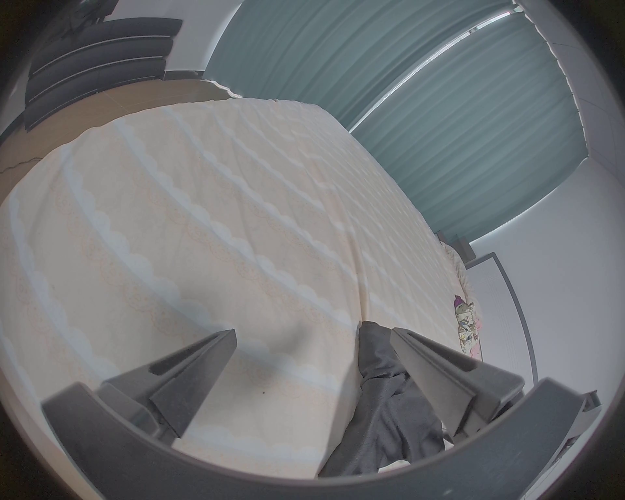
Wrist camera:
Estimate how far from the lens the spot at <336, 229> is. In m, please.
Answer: Depth: 0.280 m.
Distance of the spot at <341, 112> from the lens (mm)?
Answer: Its depth is about 1130 mm.
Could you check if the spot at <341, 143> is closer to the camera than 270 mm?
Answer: no
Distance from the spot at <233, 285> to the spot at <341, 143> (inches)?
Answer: Straight line: 28.4 in.
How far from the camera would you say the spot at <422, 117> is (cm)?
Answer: Close to 96.3 cm.
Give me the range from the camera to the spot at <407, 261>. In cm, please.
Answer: Roughly 45.2 cm.
